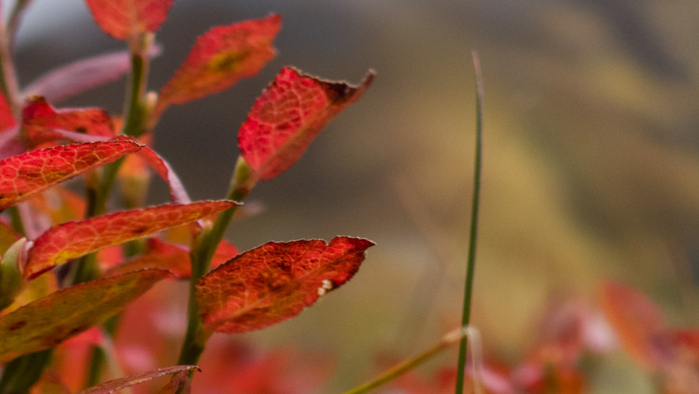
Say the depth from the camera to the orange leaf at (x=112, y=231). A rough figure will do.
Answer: 9 centimeters
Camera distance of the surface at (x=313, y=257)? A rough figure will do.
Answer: 9 centimeters
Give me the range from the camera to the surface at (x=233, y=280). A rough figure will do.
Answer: 9 centimeters
